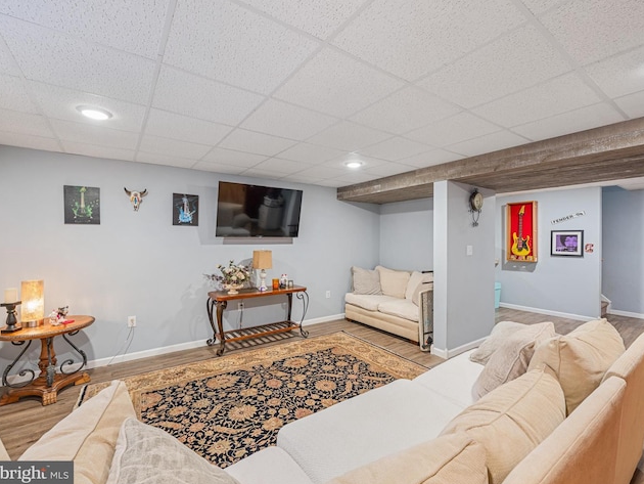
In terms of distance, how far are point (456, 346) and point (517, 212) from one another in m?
3.93

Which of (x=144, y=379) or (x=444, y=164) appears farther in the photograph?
(x=444, y=164)

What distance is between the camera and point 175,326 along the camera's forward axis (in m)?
3.87

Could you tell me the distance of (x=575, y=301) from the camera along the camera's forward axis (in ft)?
18.1

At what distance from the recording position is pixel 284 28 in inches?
51.9

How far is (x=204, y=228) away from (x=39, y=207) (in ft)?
5.48

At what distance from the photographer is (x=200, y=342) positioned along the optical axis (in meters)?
4.04

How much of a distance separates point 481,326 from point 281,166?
137 inches

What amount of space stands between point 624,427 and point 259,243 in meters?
4.05

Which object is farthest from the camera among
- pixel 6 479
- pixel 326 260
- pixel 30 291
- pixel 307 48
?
pixel 326 260

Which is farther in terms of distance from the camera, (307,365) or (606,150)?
(307,365)

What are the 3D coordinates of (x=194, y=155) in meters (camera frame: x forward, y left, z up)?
(3.28, 1.40, 0.95)

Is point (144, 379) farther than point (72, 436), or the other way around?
point (144, 379)

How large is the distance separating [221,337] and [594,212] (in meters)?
6.47

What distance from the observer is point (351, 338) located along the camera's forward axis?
4.30m

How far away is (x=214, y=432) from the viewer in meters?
2.21

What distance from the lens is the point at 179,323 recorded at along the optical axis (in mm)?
3904

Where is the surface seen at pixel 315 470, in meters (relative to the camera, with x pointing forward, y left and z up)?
(1.25, 0.03, -0.95)

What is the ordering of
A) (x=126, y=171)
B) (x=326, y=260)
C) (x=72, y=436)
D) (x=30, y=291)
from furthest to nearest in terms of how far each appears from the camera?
(x=326, y=260), (x=126, y=171), (x=30, y=291), (x=72, y=436)

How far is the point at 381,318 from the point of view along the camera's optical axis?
15.1 ft

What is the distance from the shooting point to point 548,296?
5841 millimetres

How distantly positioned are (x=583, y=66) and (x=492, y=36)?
65 centimetres

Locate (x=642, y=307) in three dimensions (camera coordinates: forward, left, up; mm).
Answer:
(5578, -5932, -1212)
